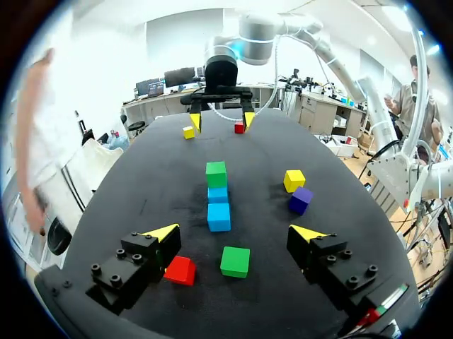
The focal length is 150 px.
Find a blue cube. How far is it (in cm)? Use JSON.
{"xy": [219, 222], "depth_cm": 19.4}
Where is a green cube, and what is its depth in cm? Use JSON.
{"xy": [235, 257], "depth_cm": 14.9}
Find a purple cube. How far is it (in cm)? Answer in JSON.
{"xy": [301, 198], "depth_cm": 21.8}
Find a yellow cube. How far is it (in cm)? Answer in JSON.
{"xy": [294, 179], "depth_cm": 25.2}
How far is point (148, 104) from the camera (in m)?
2.47
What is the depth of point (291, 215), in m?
0.23
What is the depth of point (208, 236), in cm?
20.1
